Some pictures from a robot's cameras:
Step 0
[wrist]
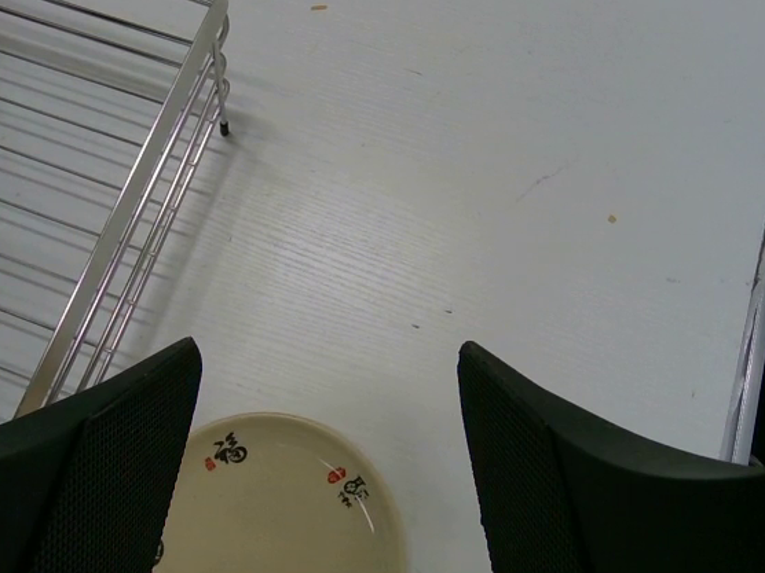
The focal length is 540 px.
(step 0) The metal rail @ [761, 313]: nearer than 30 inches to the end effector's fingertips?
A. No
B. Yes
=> B
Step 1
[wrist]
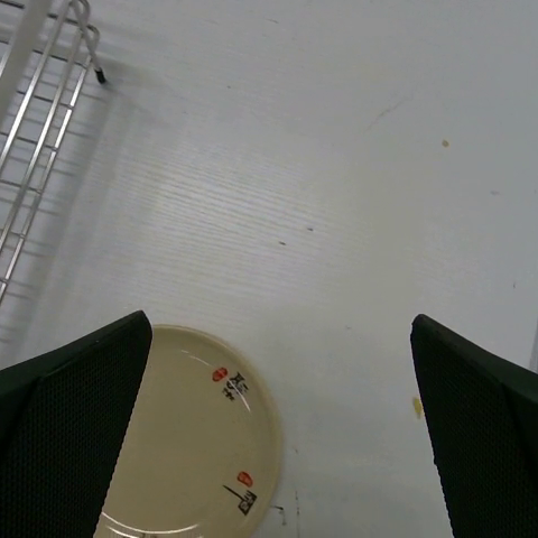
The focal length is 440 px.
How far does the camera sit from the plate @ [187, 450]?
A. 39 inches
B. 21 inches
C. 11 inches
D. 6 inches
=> C
